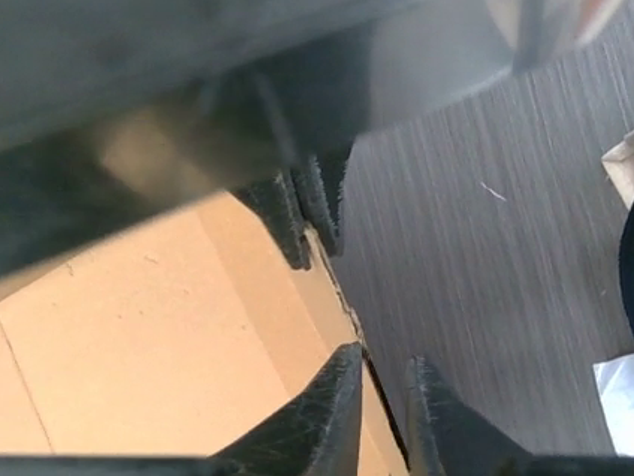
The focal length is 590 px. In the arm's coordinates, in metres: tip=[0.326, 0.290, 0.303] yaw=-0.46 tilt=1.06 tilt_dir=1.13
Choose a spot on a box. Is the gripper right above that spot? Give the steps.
Box: pixel (163, 339)
Where the gripper would land: (397, 384)
Gap right in the image ≈ -0.175 m
Gap up in the image ≈ 0.031 m
Image right, in the arm's axes = (cos(yaw), sin(yaw)) = (cos(-0.46), sin(-0.46)) = (0.896, -0.444)
Image up, in the arm's axes = (-sin(yaw), cos(yaw)) = (0.444, 0.896)
Move = gap right · image right + gap up · image up = -0.175 · (0.896, -0.444) + 0.031 · (0.444, 0.896) = (-0.143, 0.105) m
New position = tip + move = (0.326, 0.290) + (-0.143, 0.105) = (0.183, 0.395) m
Length of the move = √((-0.143)² + 0.105²) = 0.177 m
Lined up (within 0.02 m)? 0.177 ≥ 0.02, so no
